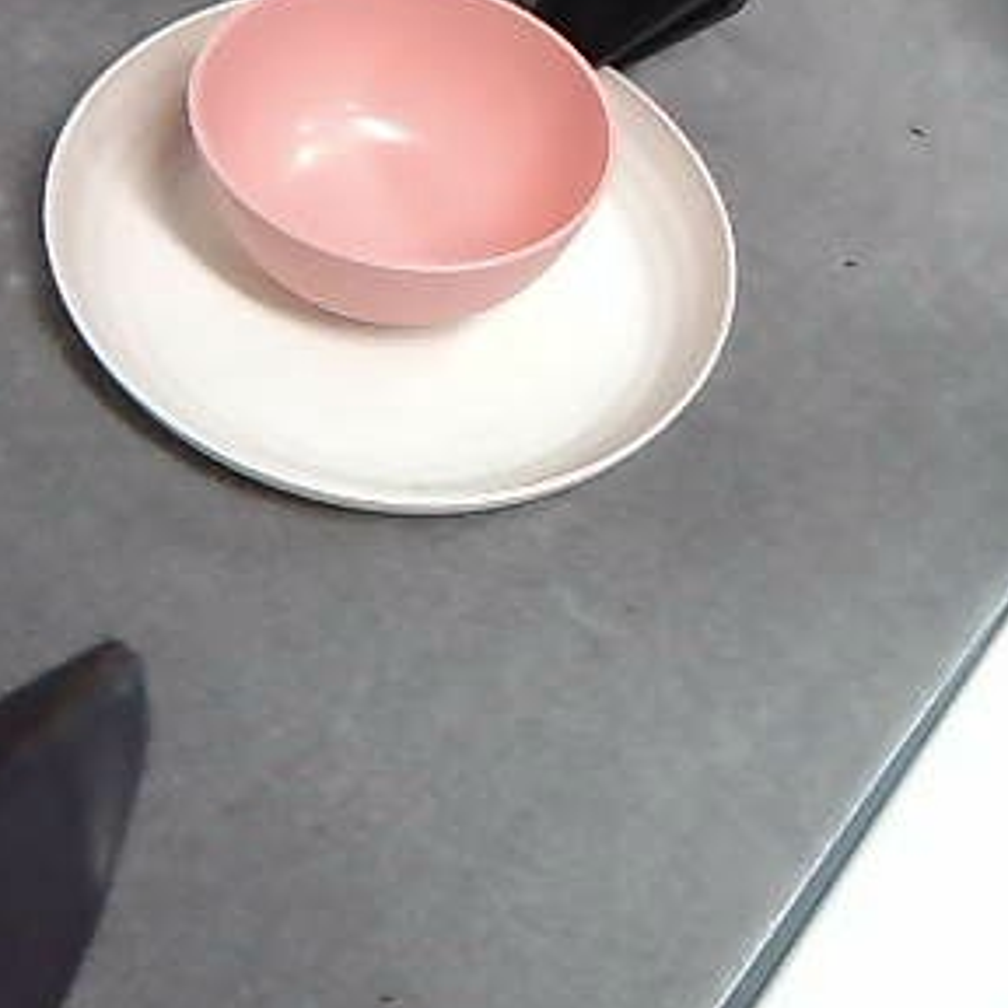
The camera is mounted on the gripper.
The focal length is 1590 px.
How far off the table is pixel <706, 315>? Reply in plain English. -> It's 1.8 cm up.
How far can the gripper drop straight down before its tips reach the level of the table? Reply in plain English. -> The drop is 27.6 cm.
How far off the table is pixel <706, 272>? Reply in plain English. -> Its height is 1.7 cm.
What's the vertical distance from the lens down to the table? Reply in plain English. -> The camera is at 38.5 cm.
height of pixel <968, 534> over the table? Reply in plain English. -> It's 0.0 cm up.
